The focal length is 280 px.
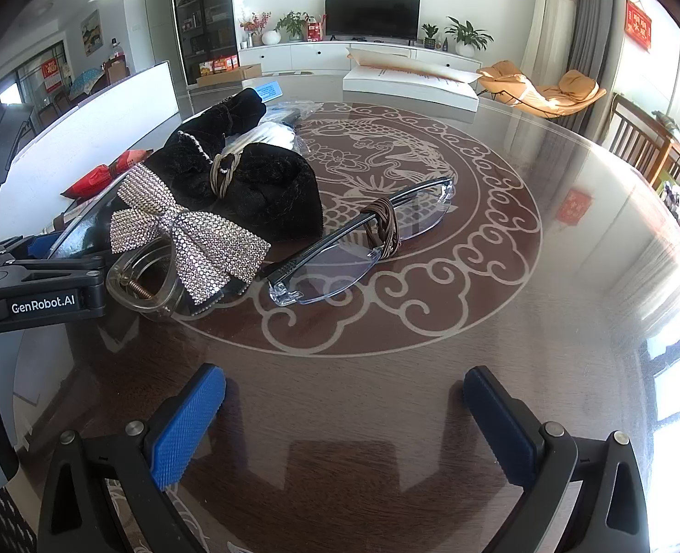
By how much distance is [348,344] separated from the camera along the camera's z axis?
0.124m

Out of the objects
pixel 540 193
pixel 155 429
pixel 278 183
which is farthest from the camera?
pixel 540 193

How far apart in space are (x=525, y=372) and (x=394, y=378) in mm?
67

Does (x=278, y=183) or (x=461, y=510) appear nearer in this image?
(x=461, y=510)

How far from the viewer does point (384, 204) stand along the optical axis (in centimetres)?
13.8

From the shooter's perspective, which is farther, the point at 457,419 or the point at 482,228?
the point at 482,228

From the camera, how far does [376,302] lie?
137 mm

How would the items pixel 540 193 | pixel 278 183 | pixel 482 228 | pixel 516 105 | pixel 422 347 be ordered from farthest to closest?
pixel 516 105, pixel 540 193, pixel 482 228, pixel 278 183, pixel 422 347

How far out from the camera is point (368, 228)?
0.538 ft

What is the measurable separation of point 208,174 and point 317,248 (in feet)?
0.251

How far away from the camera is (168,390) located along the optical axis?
108 mm

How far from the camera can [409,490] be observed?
8.4 cm

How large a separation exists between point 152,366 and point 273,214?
0.334ft

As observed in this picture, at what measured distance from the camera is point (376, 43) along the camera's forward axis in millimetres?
1915

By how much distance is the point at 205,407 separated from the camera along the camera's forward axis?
85mm

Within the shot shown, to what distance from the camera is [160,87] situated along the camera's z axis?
304 millimetres

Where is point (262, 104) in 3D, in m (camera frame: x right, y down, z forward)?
(-0.072, -0.159, 0.221)

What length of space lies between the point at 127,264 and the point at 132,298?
20 millimetres

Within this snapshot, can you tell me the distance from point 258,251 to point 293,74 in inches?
118.52

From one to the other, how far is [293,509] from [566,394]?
139 millimetres

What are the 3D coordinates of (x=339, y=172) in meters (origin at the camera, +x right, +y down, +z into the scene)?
(0.000, -0.080, 0.209)

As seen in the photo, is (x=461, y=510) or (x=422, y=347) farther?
(x=422, y=347)

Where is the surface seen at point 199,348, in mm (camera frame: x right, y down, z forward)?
(-68, 34, 122)
